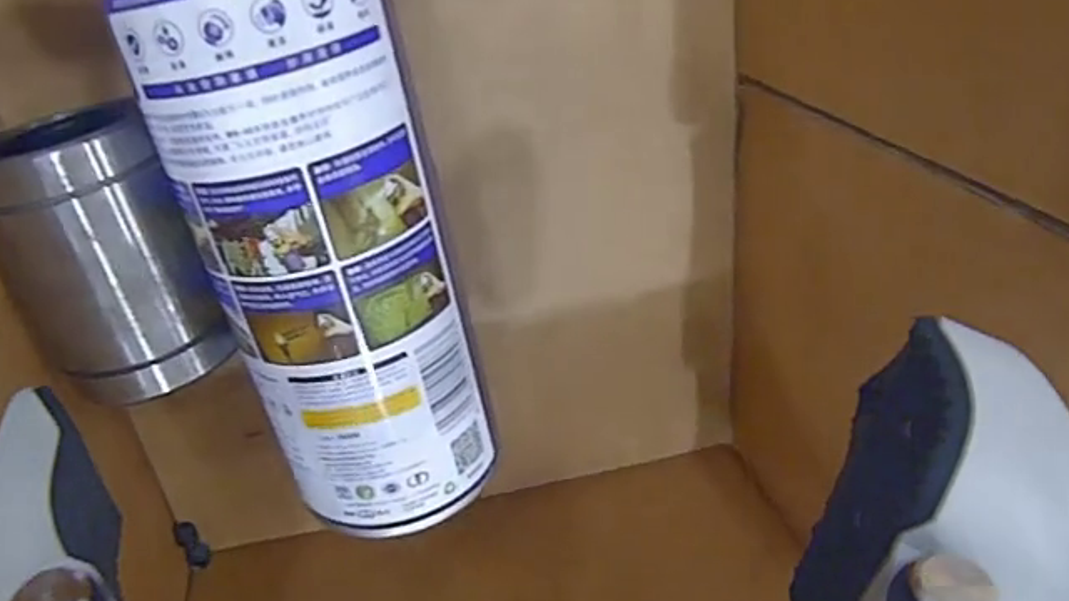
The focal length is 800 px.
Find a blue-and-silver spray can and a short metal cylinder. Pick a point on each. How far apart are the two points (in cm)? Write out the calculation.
Blue-and-silver spray can: pixel (291, 191), depth ≈ 17.6 cm
Short metal cylinder: pixel (87, 252), depth ≈ 19.3 cm
Offset across the image ≈ 5.6 cm
Depth offset = 19.3 - 17.6 = 1.7 cm
Straight-line distance = √(offset across the image² + depth offset²) = √(5.6² + 1.7²) = 5.9 cm
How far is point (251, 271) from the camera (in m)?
0.188
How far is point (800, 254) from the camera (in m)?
0.237
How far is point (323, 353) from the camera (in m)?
0.197
